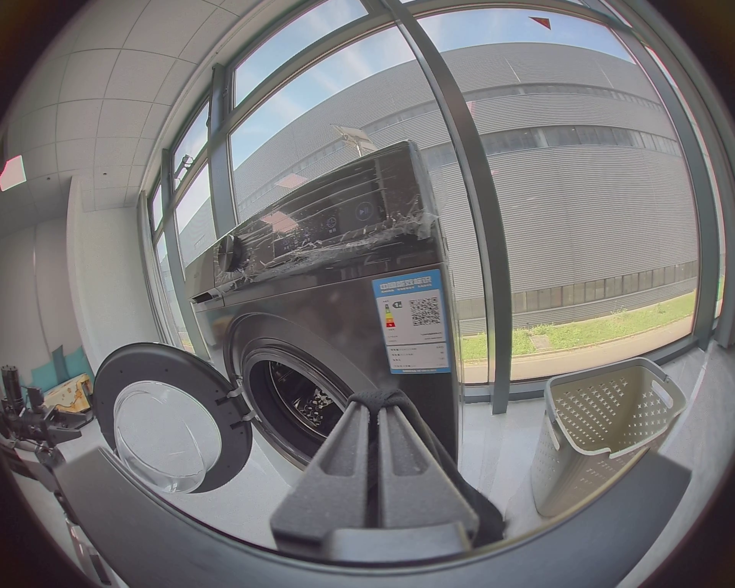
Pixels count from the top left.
Prompt: How far does the camera sit from point column 344, row 381 in cm? Tell me briefly.
Response: Roughly 26.8 centimetres.

Prompt: Distance of point column 240, row 218 from the lens in cm? Answer in a sentence.
Response: It's roughly 124.8 centimetres from the lens.

Prompt: I'm trying to figure out if point column 263, row 203 or point column 319, row 252 is closer to the camera. Which? Answer in a sentence.
Response: Point column 319, row 252 is closer.

Prompt: What is the depth value of point column 375, row 248 in cm? Tell me briefly.
Response: About 18.9 centimetres from the camera.

Prompt: In the actual world, point column 240, row 218 is how far from point column 344, row 381 in cm? Tell me briefly.
Response: About 149.3 centimetres apart.

Prompt: Camera-wise, point column 312, row 275 or point column 212, row 263, which is closer? Tell me briefly.
Response: Point column 312, row 275.

Prompt: Checking: how far is point column 263, row 203 from point column 375, row 248 in cm? Tell me briefly.
Response: Around 127.3 centimetres.

Prompt: Could you work out the distance between point column 312, row 275 and point column 212, row 263 in cm? Tell me briefly.
Response: Straight line: 26.1 centimetres.

